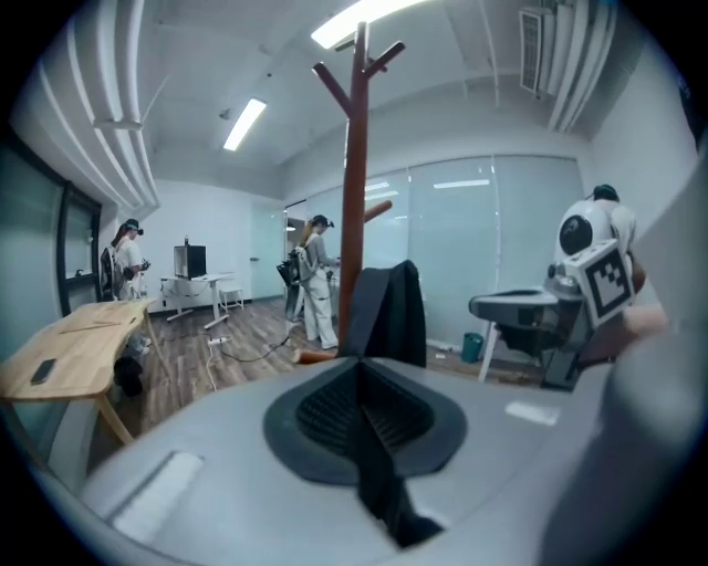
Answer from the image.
Checking: how far is the coat rack @ column 352, row 200 from my camera right now?
Options: 12 cm | 22 cm
-> 22 cm
For this photo, is the spot at column 271, row 358 or the spot at column 293, row 238 closer to the camera?
Options: the spot at column 293, row 238 | the spot at column 271, row 358
-> the spot at column 271, row 358
Need depth of the spot at column 437, row 329 from the camera.
Options: 101 cm | 434 cm | 209 cm
-> 209 cm
Tell me the distance from the viewpoint to the spot at column 336, row 244.
Options: 302 cm | 183 cm
-> 302 cm
What is the depth value of the spot at column 405, row 227?
Options: 29 cm | 226 cm | 114 cm | 58 cm
-> 226 cm
Please report the distance between the lens and the spot at column 261, row 268.
Options: 382 cm | 219 cm | 126 cm
-> 382 cm
How far do you reckon the coat rack @ column 352, row 200 is from the spot at column 405, row 227?
Options: 226 cm | 685 cm | 393 cm
-> 226 cm
What's the z-distance of the spot at column 299, row 191 from the camera?
Options: 362 cm | 232 cm
-> 362 cm
